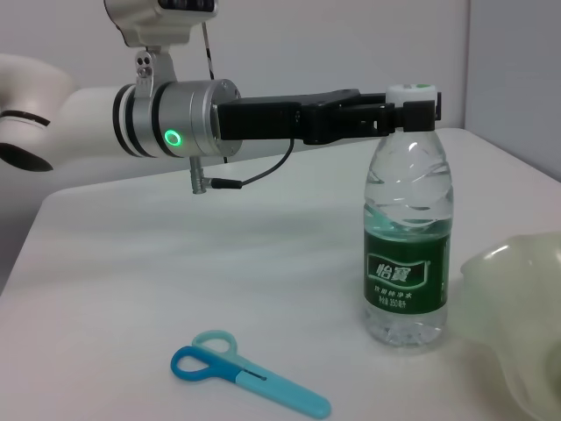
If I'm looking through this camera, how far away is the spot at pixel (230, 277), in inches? 19.1 inches
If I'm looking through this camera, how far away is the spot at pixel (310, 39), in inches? 28.2 inches
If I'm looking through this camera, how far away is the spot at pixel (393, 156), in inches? 12.9 inches
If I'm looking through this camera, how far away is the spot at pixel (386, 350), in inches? 15.1 inches
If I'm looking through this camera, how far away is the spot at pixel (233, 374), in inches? 14.3 inches
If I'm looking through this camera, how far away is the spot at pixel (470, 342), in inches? 15.1 inches
